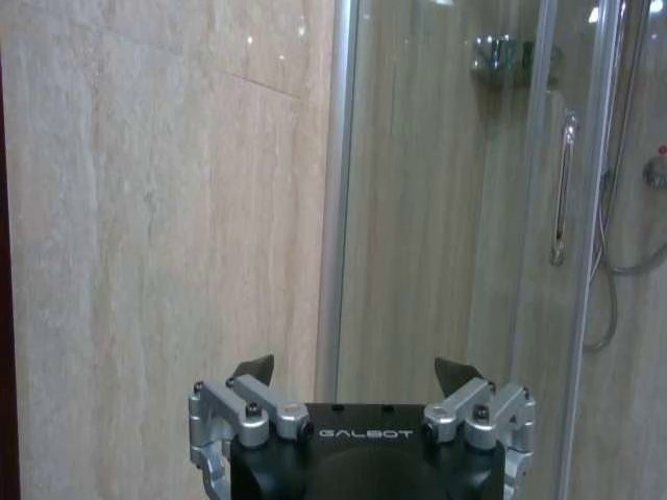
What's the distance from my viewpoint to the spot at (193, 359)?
55.7 centimetres or so.
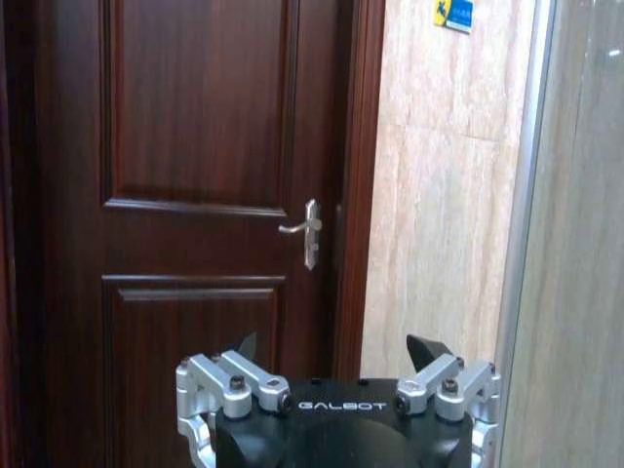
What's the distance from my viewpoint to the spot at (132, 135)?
73.7 centimetres or so.
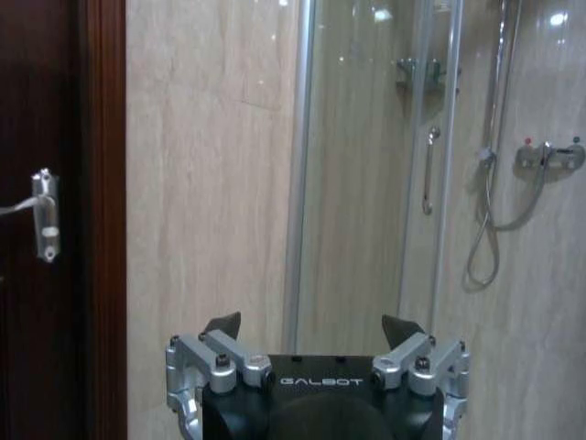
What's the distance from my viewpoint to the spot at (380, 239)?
78.6 centimetres or so.
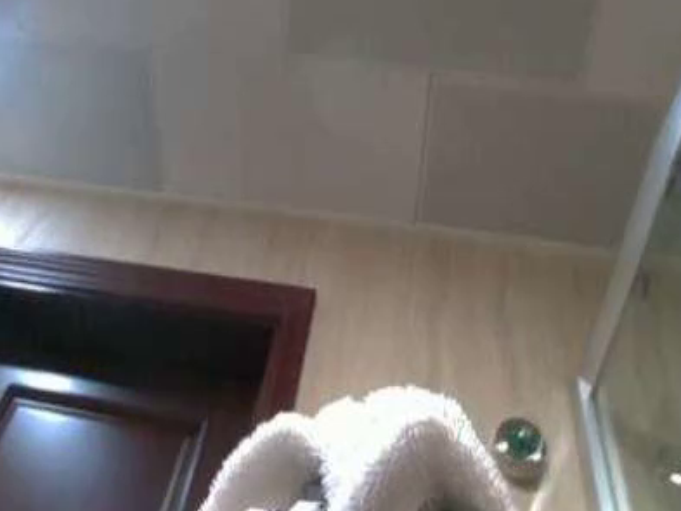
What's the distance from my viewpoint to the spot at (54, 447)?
106.8 centimetres or so.
